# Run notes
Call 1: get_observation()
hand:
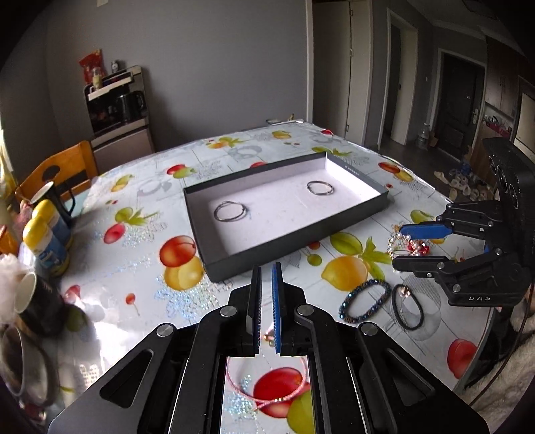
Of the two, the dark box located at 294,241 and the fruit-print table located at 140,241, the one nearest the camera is the dark box.
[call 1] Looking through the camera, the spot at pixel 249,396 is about 13 cm away.
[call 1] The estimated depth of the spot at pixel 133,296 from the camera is 21 cm.
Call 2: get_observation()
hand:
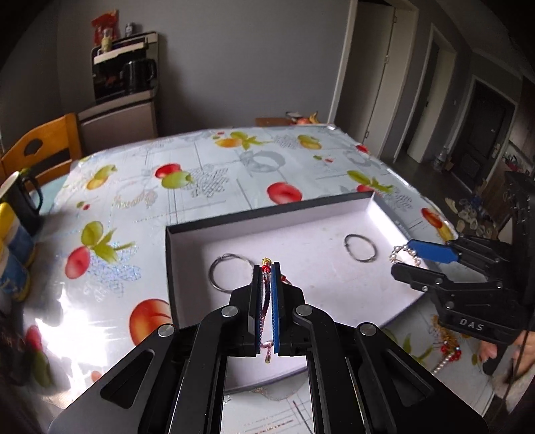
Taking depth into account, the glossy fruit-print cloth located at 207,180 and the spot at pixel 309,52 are 137 cm apart.
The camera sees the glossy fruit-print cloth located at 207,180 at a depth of 33 cm.
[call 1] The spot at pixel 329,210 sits 32 cm from the camera.
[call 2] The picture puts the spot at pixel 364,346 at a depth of 5 cm.
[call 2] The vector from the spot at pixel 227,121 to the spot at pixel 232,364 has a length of 138 cm.
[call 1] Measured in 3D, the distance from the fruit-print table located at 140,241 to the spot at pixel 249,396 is 27 cm.
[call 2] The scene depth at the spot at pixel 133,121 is 71 cm.
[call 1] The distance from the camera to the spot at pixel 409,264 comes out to 15 cm.
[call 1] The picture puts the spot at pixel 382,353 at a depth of 5 cm.
